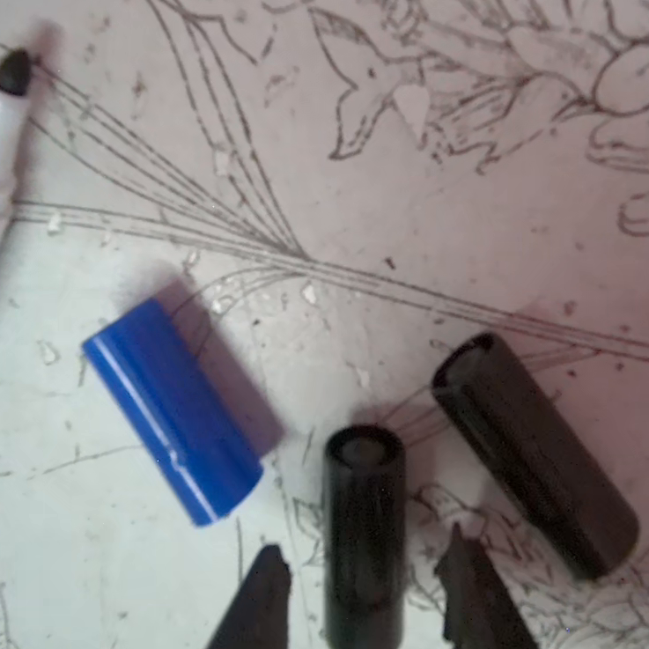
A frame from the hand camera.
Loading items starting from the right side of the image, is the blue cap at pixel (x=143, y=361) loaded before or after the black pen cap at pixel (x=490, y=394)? after
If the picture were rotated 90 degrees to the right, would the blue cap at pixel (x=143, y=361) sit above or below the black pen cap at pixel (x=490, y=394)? above
